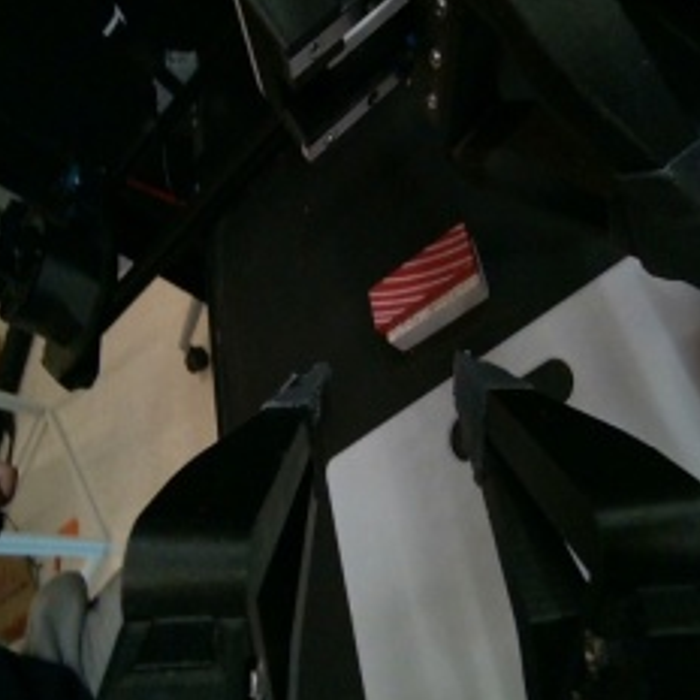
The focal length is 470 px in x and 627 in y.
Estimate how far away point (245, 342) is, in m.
0.426
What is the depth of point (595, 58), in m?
0.110
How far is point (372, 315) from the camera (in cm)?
32.3
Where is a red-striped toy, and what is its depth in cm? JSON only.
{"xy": [426, 282], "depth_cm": 31.0}
